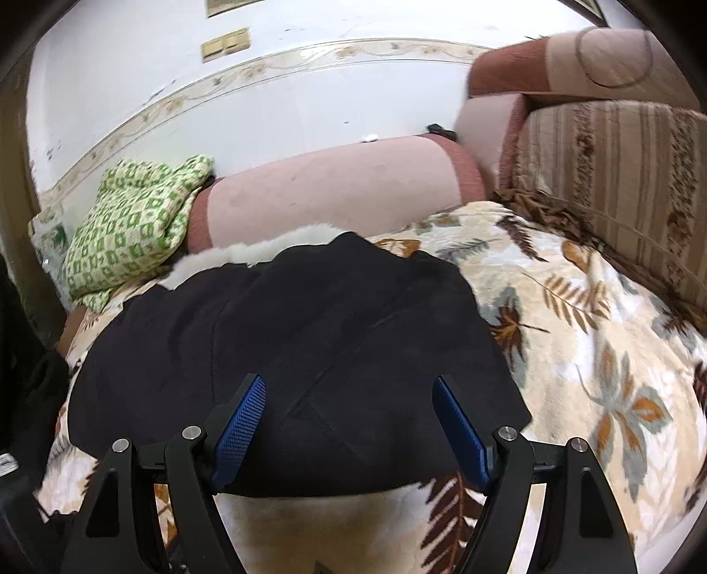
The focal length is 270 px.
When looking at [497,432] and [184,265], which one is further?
[184,265]

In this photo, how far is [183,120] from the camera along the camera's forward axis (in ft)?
2.083

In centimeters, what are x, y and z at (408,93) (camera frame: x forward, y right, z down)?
(70.4, 20.1, -71.8)

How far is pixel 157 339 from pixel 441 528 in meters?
0.268

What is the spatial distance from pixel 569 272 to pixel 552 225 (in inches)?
7.51

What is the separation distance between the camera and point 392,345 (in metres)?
0.190

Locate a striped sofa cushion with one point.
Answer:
(618, 176)

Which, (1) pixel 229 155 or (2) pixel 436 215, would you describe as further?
(1) pixel 229 155

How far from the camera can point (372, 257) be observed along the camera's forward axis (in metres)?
0.251

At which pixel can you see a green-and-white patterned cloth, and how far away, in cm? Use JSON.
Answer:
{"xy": [133, 239], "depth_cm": 47.5}

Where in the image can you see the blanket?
(595, 334)

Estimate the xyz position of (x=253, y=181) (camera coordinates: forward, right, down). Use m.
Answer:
(0.609, -0.242, -0.310)

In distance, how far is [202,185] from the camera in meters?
0.678

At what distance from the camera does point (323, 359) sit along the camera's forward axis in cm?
18.0

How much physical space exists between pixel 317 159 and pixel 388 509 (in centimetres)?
71.1

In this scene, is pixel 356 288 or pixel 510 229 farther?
pixel 510 229

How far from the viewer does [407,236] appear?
0.561 metres

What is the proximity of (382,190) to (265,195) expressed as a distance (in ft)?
0.914

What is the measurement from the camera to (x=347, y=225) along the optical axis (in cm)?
61.7

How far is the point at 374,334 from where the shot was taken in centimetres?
19.5

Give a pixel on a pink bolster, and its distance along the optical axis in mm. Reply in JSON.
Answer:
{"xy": [335, 190], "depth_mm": 593}
